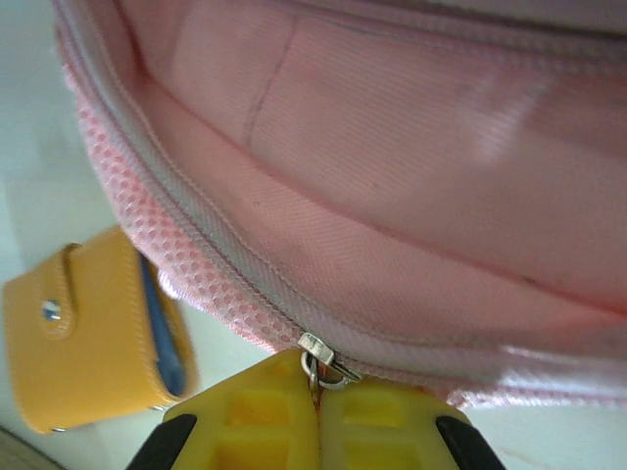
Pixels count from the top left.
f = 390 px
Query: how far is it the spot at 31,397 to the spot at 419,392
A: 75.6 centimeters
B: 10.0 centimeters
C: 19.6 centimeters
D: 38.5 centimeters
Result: C
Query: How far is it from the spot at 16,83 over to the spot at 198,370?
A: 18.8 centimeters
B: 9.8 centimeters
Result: A
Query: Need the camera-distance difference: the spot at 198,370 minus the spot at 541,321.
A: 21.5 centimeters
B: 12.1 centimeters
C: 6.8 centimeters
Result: C
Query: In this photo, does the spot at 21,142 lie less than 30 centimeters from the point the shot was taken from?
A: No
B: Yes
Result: B
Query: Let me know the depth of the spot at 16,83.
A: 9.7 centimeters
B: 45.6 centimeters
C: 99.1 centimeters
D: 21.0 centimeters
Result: D
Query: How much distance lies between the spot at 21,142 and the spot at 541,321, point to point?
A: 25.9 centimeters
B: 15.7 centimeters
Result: A
